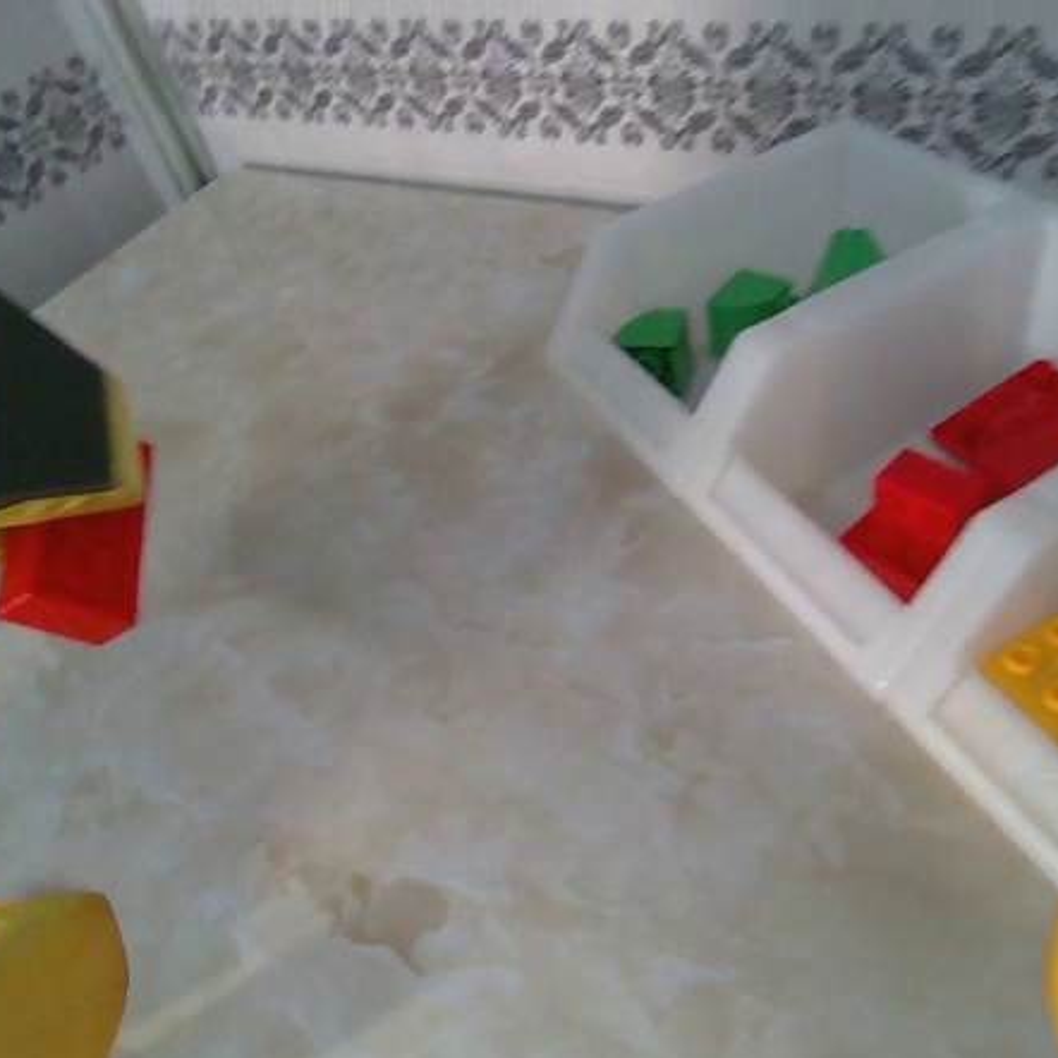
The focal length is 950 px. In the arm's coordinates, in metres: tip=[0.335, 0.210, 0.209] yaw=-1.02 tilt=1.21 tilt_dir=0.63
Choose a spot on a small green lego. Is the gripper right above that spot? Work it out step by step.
Small green lego: at (855, 252)
Going straight down, the gripper lands: below the picture
Gap right in the picture ≈ 0.091 m
Gap up in the picture ≈ 0.321 m
Picture right, in the arm's axes = (cos(yaw), sin(yaw)) = (cos(-1.02), sin(-1.02)) = (0.523, -0.852)
Picture up, in the arm's axes = (-sin(yaw), cos(yaw)) = (0.852, 0.523)
Move = gap right × picture right + gap up × picture up = 0.091 × (0.523, -0.852) + 0.321 × (0.852, 0.523) = (0.321, 0.090) m
Target = tip + move = (0.335, 0.210) + (0.321, 0.090) = (0.656, 0.300) m
Length of the move = √(0.321² + 0.090²) = 0.333 m
Lined up (within 0.02 m)? 0.333 ≥ 0.02, so no
